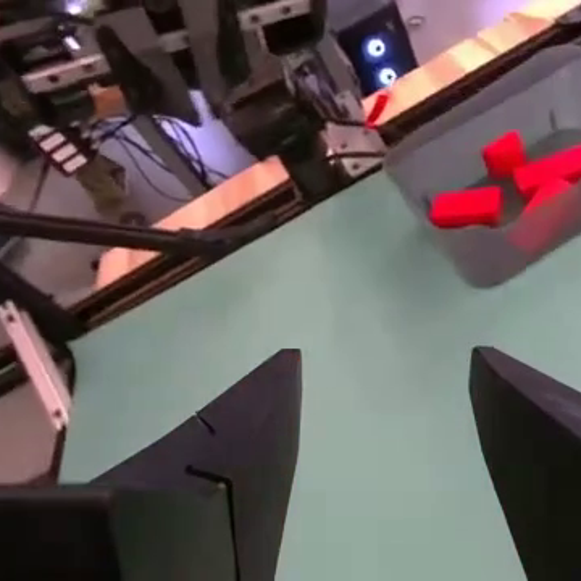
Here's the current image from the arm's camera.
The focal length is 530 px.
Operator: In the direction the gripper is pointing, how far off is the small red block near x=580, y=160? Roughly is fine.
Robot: The small red block near x=580, y=160 is 36 centimeters ahead.
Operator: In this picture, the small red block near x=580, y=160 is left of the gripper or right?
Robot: Right for the small red block near x=580, y=160.
